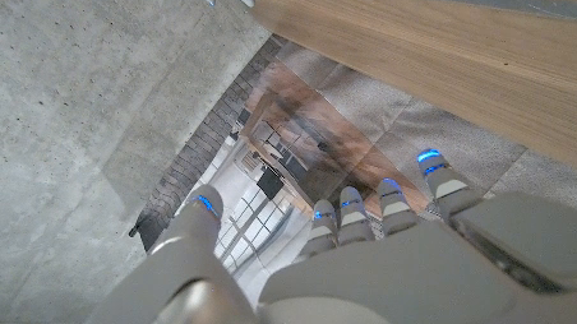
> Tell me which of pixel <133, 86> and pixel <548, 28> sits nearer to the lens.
pixel <548, 28>
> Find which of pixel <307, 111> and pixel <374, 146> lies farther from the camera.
pixel <307, 111>
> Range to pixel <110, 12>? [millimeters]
741
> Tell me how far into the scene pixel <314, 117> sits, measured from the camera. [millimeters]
736
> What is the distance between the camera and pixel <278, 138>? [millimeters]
768
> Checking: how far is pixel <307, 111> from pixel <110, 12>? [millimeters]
573
